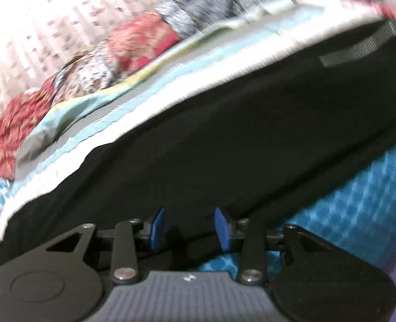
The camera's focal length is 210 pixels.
In this image, the depth of point (59, 64) is roughly 1.160 m.
The camera is separated from point (69, 10) by 0.962 m.
As far as I can tell, point (42, 51) is 1.066 m from the camera.
Going straight from point (59, 64) to point (95, 309) covers 1.629 m.
In this photo, of point (95, 309) and point (90, 14), the one closer to the camera is point (95, 309).
From the lens, point (203, 1) is about 0.708 m away.
Point (95, 30) appears at a camera distance of 1.108 m.
